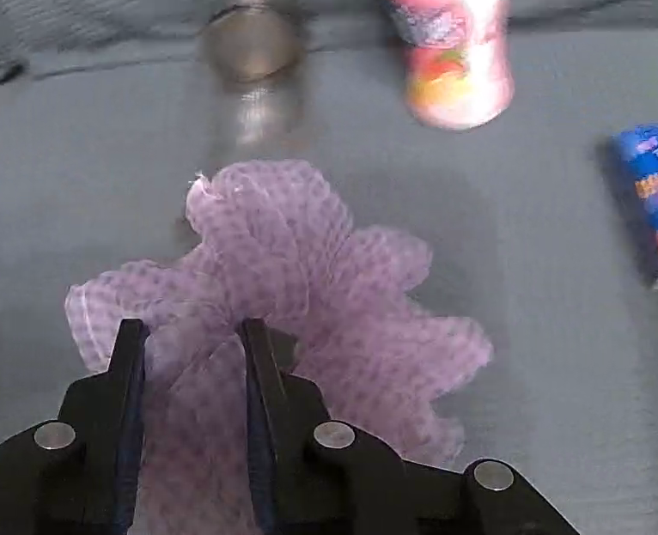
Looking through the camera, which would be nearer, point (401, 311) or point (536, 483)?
point (401, 311)

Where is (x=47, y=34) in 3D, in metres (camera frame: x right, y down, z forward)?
(-0.229, -0.194, 0.367)

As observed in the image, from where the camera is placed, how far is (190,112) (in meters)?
0.328

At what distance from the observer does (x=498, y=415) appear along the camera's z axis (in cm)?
19.9

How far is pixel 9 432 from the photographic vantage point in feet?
0.723

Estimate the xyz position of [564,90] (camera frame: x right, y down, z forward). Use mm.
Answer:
(145, -96, 280)

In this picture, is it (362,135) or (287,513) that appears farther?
(362,135)

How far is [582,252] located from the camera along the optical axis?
22.7 centimetres

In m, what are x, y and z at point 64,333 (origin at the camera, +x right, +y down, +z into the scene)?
(-0.134, 0.037, 0.249)

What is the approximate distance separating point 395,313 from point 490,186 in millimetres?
125

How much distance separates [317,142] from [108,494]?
9.66 inches

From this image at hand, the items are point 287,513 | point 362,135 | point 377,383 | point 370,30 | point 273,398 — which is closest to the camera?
point 287,513

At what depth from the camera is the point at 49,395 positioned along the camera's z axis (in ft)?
0.754

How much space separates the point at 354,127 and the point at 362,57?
2.51 inches

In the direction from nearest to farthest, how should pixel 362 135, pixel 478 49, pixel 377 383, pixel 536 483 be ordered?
pixel 377 383
pixel 536 483
pixel 478 49
pixel 362 135

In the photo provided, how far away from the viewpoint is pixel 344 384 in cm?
15.1

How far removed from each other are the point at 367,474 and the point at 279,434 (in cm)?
1.7

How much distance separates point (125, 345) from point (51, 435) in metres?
0.035

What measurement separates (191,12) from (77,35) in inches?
4.46

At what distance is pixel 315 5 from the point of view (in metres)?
0.309

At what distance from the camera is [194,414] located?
0.120m

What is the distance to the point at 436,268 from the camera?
0.238 m

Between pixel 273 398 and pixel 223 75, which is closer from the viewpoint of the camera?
pixel 273 398
